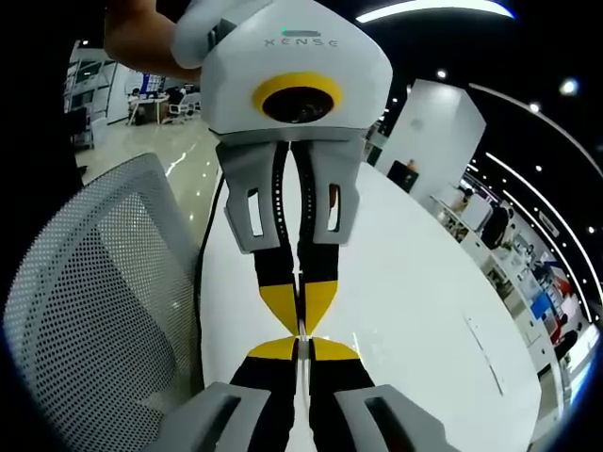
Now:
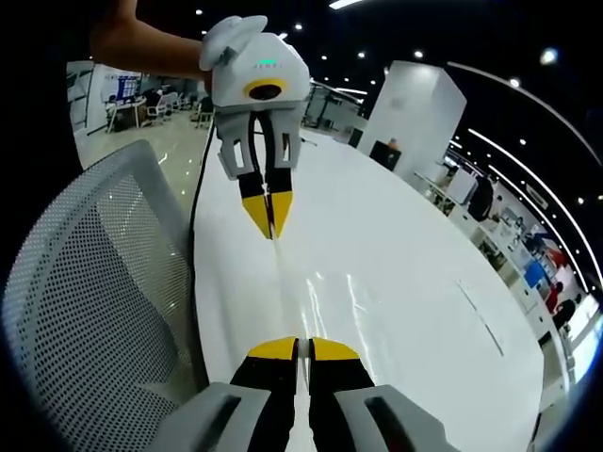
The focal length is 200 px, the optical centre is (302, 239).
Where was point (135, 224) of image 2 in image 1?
[137, 244]
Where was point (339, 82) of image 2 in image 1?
hidden
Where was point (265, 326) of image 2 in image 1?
hidden
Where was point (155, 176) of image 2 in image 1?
[162, 192]
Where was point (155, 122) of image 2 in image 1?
[176, 121]
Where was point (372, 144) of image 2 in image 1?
[391, 164]
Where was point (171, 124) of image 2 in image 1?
[191, 124]
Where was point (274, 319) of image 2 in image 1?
hidden
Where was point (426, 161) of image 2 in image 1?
[442, 184]
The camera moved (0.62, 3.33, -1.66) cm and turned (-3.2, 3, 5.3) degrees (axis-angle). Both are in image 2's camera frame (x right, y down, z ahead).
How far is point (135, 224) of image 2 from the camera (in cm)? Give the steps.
Same point in image 1: (137, 244)
Lens distortion: too large to triangulate
Depth by eye ≈ 18.2 cm
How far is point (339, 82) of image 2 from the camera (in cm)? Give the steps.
Same point in image 1: hidden, so can't triangulate
Depth by eye ≈ 385.8 cm
